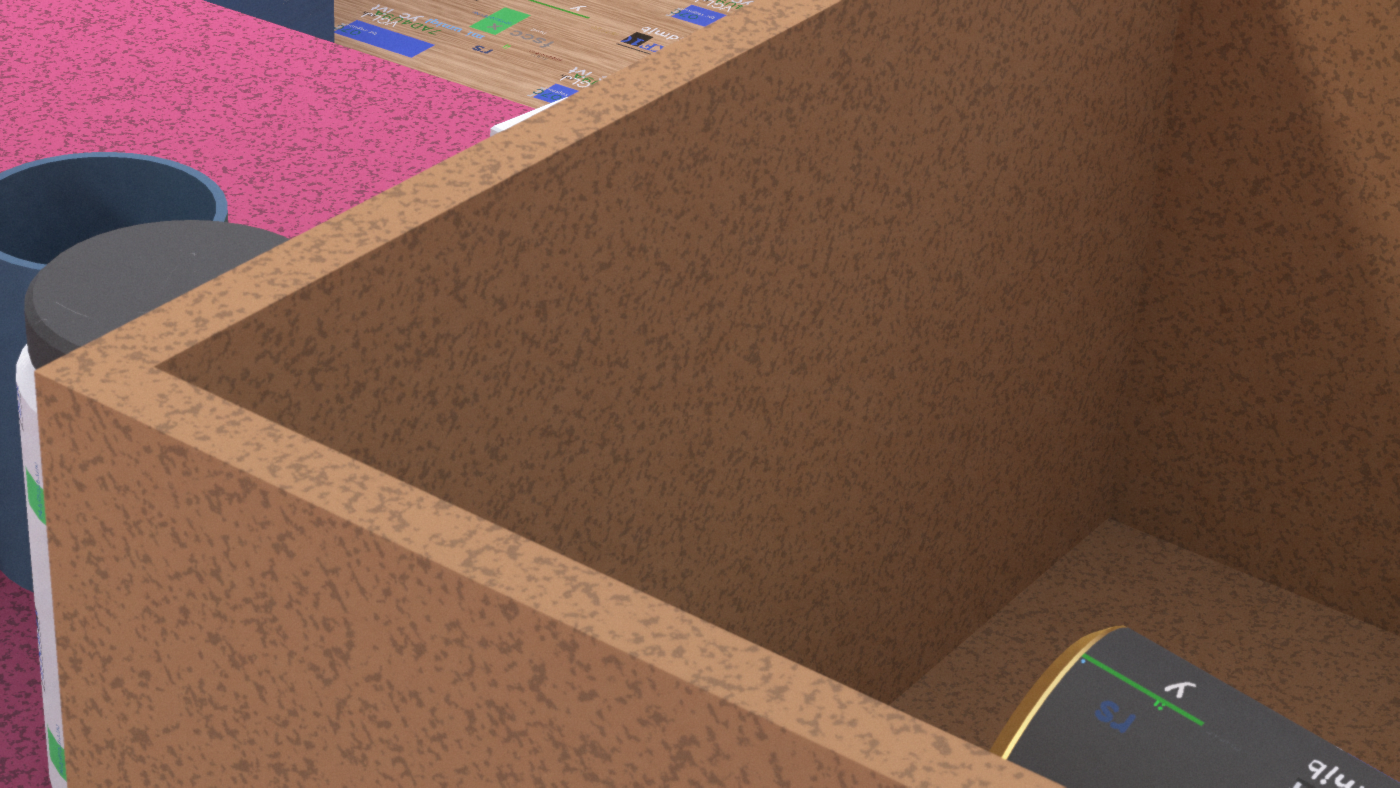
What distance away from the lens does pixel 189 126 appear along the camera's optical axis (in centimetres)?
106.7

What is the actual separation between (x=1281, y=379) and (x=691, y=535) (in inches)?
8.73

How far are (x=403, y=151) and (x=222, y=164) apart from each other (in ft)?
0.212

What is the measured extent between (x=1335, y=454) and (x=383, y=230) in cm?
36.1

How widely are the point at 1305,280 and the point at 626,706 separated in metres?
0.407

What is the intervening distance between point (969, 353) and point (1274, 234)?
0.334 ft

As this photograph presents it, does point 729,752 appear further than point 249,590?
No

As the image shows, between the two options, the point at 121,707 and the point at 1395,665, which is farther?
the point at 1395,665

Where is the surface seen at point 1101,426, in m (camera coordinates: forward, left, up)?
(0.834, -0.113, -0.009)

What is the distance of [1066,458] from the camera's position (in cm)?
82.1

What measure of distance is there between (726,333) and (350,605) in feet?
0.646

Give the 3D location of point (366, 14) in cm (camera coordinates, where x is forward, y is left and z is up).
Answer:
(276.3, 31.2, 35.5)

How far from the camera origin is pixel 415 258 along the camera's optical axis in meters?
0.538

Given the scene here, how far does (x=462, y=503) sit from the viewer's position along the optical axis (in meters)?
0.578

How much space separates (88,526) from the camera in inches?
19.41

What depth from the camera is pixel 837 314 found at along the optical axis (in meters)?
0.680

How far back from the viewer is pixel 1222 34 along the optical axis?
2.544ft

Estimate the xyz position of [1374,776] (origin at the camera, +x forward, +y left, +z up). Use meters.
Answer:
(0.607, -0.139, -0.079)

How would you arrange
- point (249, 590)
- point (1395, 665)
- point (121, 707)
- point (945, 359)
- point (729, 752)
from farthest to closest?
point (1395, 665) → point (945, 359) → point (121, 707) → point (249, 590) → point (729, 752)

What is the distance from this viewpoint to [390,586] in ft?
1.481

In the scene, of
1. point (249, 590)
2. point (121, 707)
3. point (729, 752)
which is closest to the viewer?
point (729, 752)

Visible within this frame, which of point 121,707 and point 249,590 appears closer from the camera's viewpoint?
point 249,590

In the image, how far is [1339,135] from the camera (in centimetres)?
76.7
